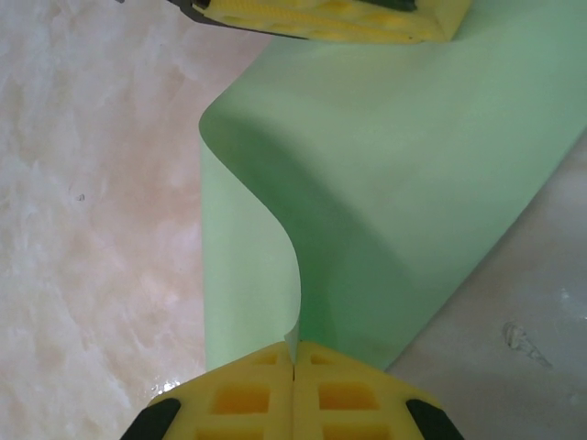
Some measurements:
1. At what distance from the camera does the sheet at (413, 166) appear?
3 inches.
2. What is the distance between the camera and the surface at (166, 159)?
6 inches.
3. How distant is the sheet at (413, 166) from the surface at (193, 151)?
3 inches.
